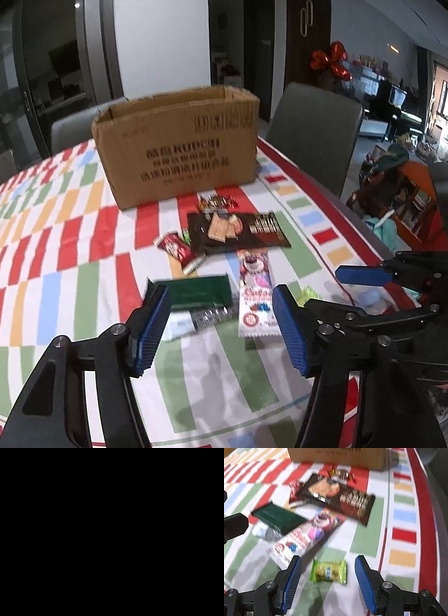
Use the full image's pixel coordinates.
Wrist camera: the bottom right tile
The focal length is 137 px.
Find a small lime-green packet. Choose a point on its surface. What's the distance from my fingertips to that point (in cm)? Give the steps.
Where the fingertips would meet: pixel (329, 559), depth ≈ 12.9 cm
Small lime-green packet: pixel (329, 571), depth ≈ 15.5 cm
Forward = object depth - fingertip depth = 15.5 - 12.9 = 2.6 cm
Right of the fingertips ≈ 0.1 cm
Down from the fingertips ≈ 2.3 cm
Straight-line distance = √(forward² + right² + down²) = √(2.6² + 0.1² + 2.3²) = 3.5 cm
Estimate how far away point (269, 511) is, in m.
0.218
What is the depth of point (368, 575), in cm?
9.0
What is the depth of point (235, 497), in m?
0.300
